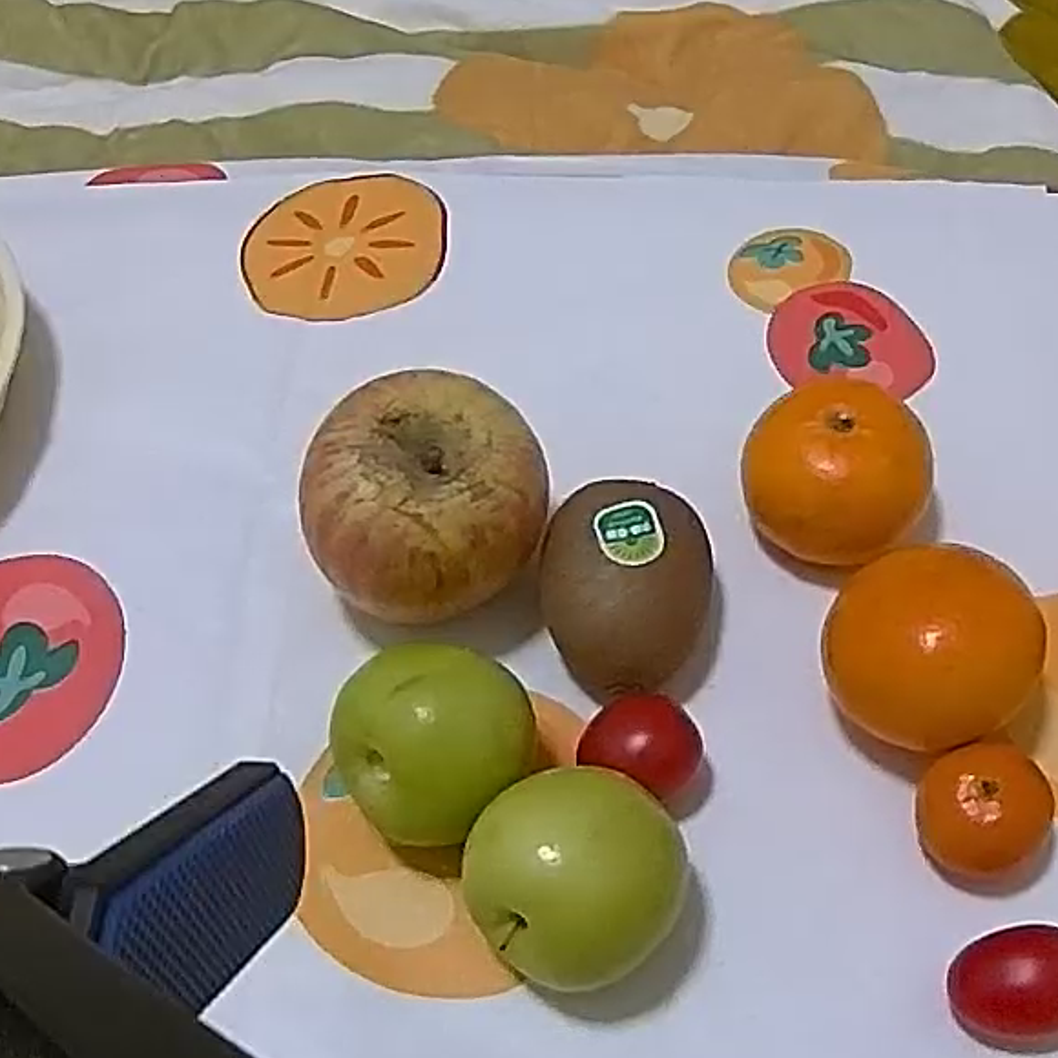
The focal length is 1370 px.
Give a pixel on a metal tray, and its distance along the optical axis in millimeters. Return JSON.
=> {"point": null, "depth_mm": null}
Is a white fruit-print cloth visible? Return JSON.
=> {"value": true}
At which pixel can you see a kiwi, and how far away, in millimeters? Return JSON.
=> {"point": [624, 584], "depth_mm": 376}
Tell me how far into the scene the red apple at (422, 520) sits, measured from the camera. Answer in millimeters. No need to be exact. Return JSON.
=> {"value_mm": 362}
